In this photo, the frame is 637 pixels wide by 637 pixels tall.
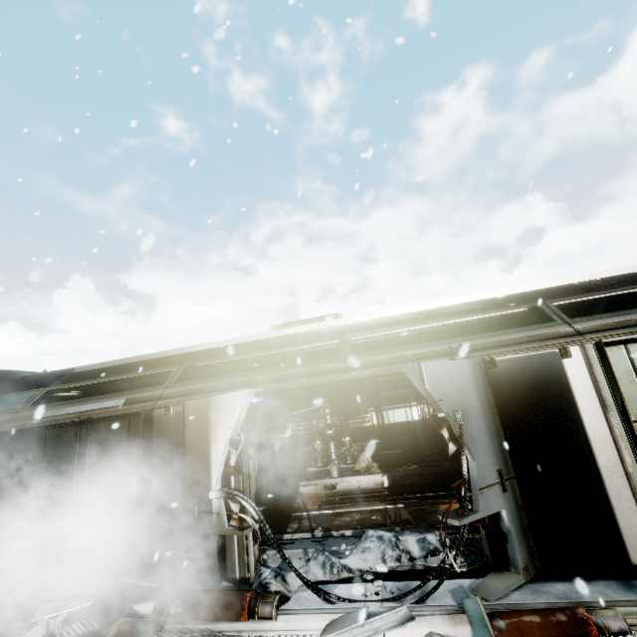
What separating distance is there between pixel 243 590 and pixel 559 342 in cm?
558

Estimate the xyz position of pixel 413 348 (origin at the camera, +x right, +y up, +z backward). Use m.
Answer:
(1.63, -0.52, -5.47)

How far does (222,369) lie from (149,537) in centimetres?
615

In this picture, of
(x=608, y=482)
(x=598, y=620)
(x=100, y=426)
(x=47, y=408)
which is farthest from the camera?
(x=47, y=408)

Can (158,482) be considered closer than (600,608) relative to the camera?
No

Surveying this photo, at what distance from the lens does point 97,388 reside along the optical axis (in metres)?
11.9

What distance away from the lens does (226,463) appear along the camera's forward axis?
4898 mm

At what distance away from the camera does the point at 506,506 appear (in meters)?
4.01

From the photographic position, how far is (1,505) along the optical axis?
18.7ft

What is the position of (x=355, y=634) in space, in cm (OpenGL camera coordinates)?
(38, -323, -326)

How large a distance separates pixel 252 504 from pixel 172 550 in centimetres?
188

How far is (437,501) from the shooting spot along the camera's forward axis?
8.34 metres

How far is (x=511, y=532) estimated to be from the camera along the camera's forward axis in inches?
155

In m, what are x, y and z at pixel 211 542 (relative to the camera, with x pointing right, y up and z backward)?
(-1.58, -3.32, -4.71)

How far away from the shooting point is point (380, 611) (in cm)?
365

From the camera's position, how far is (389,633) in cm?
334

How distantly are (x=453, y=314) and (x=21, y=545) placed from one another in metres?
9.24

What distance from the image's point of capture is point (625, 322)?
478cm

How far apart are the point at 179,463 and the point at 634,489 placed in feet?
21.3

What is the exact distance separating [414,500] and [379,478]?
72.4 inches

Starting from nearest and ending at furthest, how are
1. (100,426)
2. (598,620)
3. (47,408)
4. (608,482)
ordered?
(598,620) → (608,482) → (100,426) → (47,408)

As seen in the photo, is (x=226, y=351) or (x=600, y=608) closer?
(x=600, y=608)
